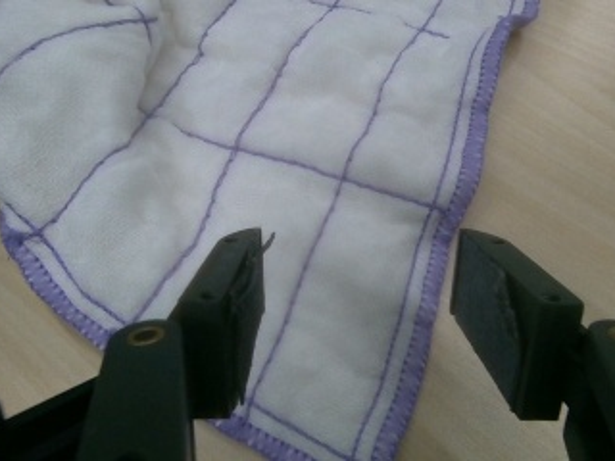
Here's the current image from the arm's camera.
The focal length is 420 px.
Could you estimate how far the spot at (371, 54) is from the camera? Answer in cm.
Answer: 18.1 centimeters
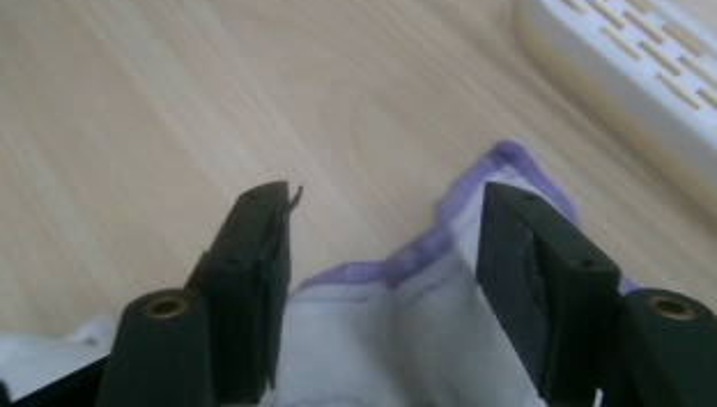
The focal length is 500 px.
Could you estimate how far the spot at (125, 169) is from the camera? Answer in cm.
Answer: 18.9 centimeters
